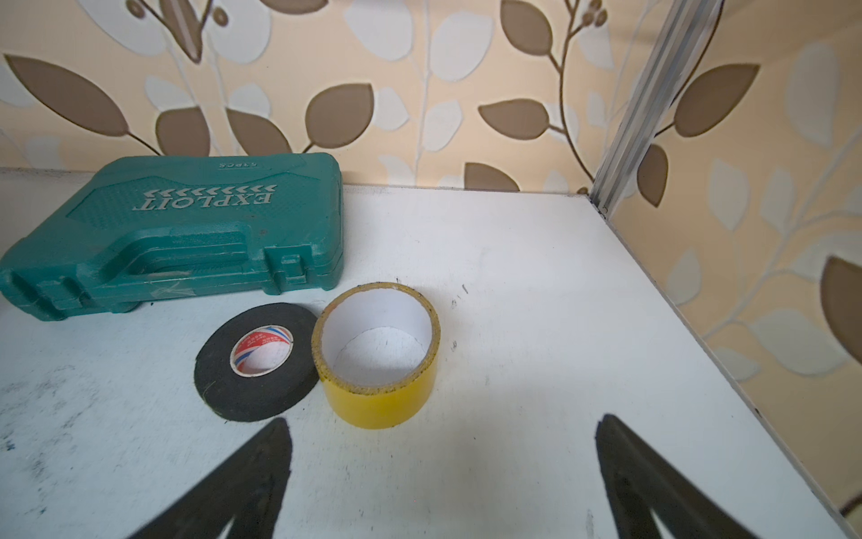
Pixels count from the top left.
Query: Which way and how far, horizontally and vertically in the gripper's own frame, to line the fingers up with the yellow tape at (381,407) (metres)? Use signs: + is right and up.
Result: [-0.038, -0.080]
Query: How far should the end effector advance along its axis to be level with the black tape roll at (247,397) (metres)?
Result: 0.086
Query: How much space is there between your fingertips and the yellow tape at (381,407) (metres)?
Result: 0.116
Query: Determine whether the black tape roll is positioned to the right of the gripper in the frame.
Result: No.
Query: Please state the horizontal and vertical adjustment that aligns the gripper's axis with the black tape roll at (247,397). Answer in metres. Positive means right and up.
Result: [-0.135, -0.084]
